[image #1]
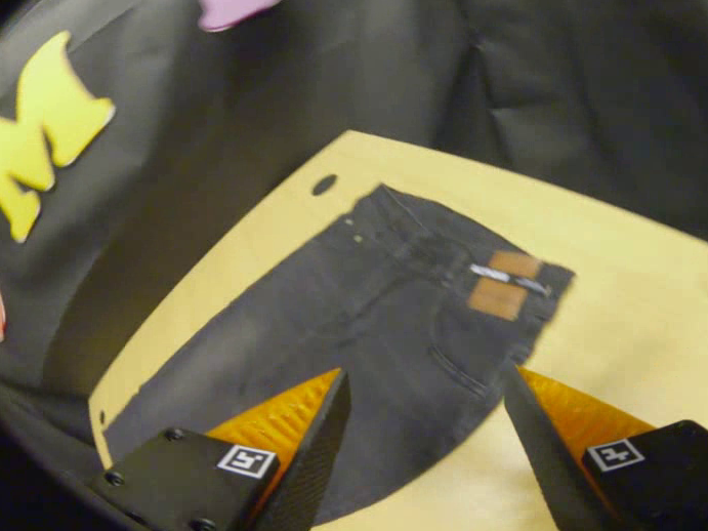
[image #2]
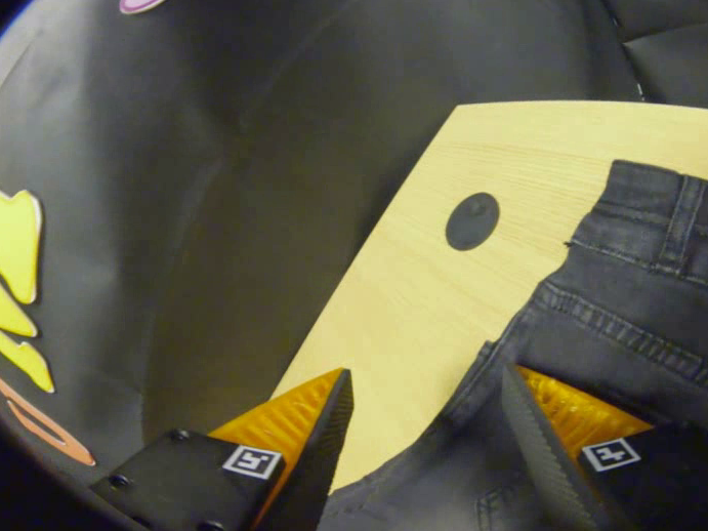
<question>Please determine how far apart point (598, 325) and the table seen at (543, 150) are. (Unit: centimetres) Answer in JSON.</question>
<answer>{"answer_cm": 15.9}</answer>
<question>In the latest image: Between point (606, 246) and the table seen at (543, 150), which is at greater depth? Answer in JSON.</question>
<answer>{"answer": "table seen at (543, 150)"}</answer>
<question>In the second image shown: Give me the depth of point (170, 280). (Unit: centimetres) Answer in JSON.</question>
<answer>{"answer_cm": 29.4}</answer>
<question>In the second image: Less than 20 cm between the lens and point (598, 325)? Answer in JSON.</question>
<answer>{"answer": true}</answer>
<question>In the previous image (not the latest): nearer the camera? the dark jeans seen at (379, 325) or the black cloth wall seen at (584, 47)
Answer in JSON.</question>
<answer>{"answer": "dark jeans"}</answer>
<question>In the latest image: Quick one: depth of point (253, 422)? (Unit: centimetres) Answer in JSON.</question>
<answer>{"answer_cm": 10.3}</answer>
